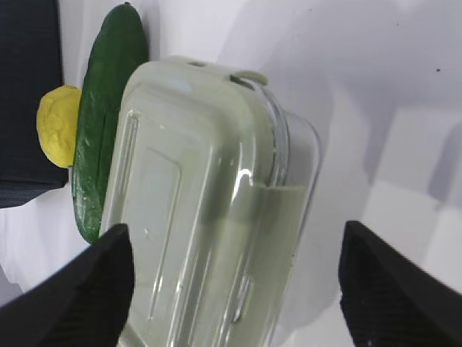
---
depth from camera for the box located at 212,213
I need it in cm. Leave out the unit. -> 14.1
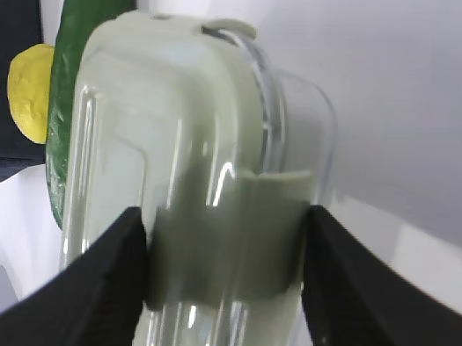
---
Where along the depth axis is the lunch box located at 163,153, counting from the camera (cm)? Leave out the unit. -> 11.0
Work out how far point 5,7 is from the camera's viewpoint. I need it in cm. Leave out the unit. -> 35.6
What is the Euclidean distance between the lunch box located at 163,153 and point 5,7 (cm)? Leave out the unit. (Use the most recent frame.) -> 32.9
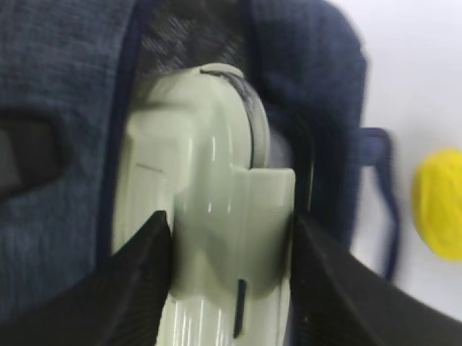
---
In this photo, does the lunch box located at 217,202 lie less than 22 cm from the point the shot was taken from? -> Yes
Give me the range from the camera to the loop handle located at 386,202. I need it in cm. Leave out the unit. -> 27.7
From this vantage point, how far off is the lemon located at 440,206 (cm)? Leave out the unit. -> 21.8
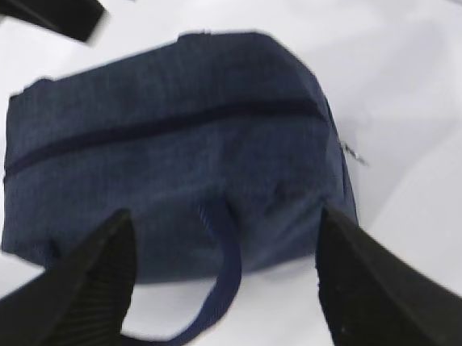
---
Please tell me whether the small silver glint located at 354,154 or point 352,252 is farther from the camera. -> small silver glint located at 354,154
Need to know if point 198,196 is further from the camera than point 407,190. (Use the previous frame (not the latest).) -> No
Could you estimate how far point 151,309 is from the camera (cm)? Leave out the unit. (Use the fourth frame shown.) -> 40.1
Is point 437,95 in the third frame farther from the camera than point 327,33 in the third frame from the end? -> Yes
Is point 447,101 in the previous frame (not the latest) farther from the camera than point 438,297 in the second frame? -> Yes
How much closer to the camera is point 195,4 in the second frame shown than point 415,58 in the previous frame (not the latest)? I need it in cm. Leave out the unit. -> 6.8
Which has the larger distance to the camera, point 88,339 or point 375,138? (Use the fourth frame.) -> point 375,138
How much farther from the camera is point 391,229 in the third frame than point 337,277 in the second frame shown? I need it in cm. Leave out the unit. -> 18.2
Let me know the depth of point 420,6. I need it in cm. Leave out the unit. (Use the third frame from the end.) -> 12.2
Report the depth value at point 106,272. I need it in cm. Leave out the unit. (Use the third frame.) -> 8.2
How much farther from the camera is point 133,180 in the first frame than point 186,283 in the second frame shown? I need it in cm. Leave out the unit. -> 7.6
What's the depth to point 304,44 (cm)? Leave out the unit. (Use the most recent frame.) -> 44.8
